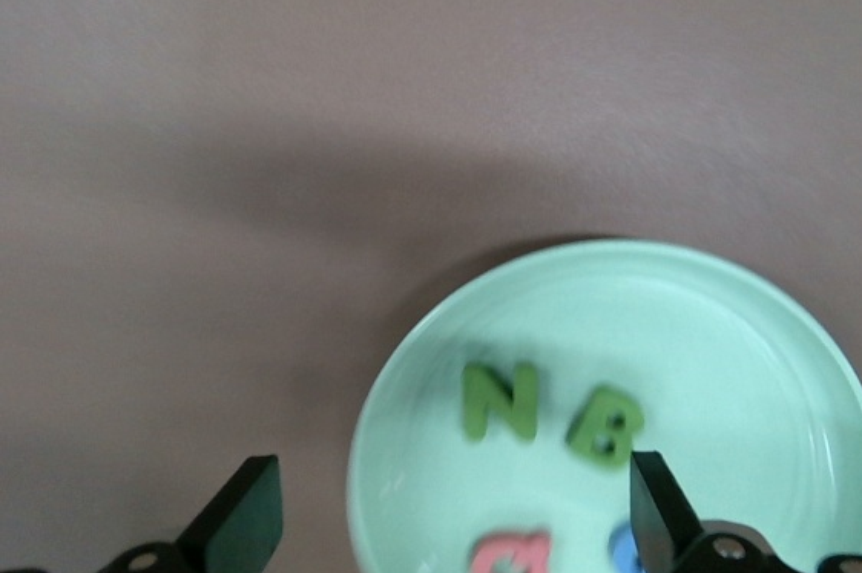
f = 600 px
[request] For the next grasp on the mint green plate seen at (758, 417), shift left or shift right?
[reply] The answer is right.
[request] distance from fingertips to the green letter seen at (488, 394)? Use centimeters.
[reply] About 6.9 cm.
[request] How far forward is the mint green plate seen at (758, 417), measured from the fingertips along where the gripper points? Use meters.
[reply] 0.067 m in the pointing direction.
